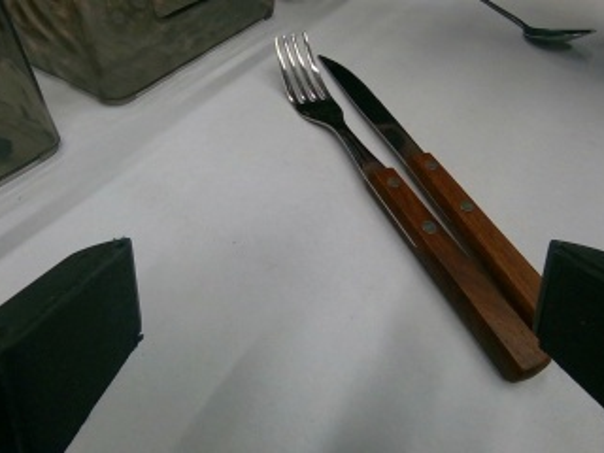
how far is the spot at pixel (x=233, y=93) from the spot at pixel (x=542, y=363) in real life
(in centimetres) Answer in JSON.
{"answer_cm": 19}

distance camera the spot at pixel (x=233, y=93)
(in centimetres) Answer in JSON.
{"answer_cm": 22}

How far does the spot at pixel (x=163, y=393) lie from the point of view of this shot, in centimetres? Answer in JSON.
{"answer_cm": 12}

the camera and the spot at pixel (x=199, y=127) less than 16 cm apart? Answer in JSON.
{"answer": false}

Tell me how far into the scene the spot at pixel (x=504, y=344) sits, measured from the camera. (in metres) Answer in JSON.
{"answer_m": 0.13}

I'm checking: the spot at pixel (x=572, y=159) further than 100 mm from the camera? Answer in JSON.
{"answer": true}

